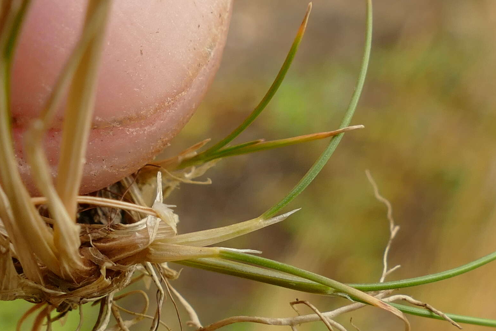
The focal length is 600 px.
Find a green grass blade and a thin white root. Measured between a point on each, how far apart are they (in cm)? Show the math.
Green grass blade: at (314, 279), depth ≈ 3.7 cm
Thin white root: at (391, 228), depth ≈ 4.5 cm
Gap in the image plane ≈ 0.7 cm
Depth gap = 4.5 − 3.7 = 0.8 cm
Straight-line distance = √(gap in the image plane² + depth gap²) = √(0.7² + 0.8²) = 1.1 cm
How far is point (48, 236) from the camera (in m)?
0.032
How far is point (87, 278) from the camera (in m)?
0.037
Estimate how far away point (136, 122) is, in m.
0.039
